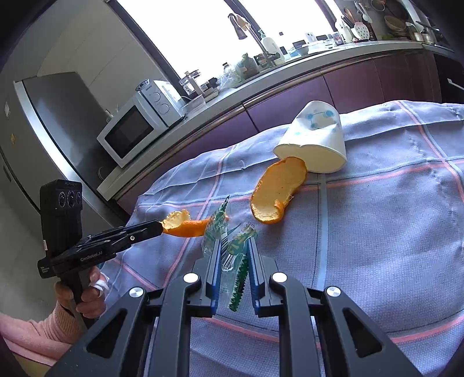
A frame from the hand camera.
Operator: How far is the larger orange peel seen at (277, 191) from the microwave seen at (133, 130) (inches)? Roughly is fine. Say it as you would aloud.
Robot: thirty-three inches
Operator: Does a 3 inches opening suffice to grasp the larger orange peel across its width? Reply YES or NO.
Robot: YES
Operator: Depth-wise, which is further back, the white paper cup or the larger orange peel?
Robot: the larger orange peel
Operator: depth from camera for the microwave
Answer in inches. Roughly is fine. Say it as you would aloud.
Robot: twenty-nine inches
